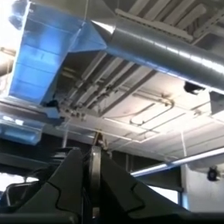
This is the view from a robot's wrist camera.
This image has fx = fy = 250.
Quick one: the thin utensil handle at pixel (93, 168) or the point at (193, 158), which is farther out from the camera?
point at (193, 158)
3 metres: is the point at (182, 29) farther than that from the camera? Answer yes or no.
No.
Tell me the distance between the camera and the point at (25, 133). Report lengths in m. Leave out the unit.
3.8
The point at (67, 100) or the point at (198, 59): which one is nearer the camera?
point at (198, 59)
